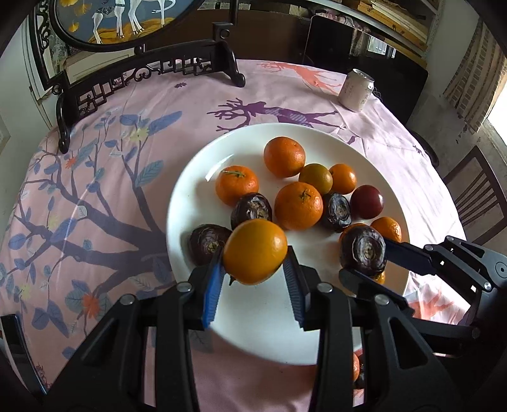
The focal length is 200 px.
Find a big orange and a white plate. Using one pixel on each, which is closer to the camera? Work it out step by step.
Big orange: at (298, 202), depth ≈ 16.3 cm
White plate: at (254, 318), depth ≈ 13.7 cm
Depths: 13.7 < 16.3
Answer: white plate
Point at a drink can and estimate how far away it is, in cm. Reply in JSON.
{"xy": [356, 90], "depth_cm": 32.0}
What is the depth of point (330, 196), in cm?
18.5
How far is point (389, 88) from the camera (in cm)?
97.9
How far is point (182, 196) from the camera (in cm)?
16.4
